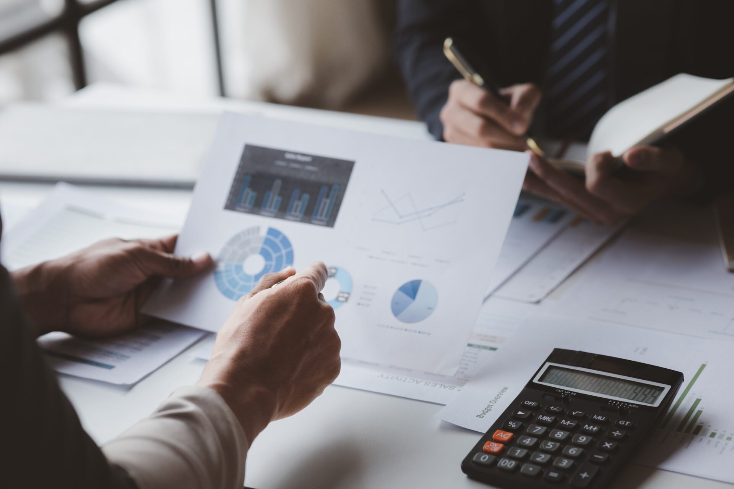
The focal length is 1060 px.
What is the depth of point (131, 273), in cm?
87.1
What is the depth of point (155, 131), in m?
1.263
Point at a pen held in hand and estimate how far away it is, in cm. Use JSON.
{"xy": [480, 83], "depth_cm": 106.7}
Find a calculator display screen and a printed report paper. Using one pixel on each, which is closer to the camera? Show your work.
Calculator display screen: pixel (603, 383), depth: about 75.2 cm
Printed report paper: pixel (352, 225), depth: about 87.8 cm
Compare the depths: 75.2 < 87.8
Answer: calculator display screen
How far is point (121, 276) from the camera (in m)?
0.865
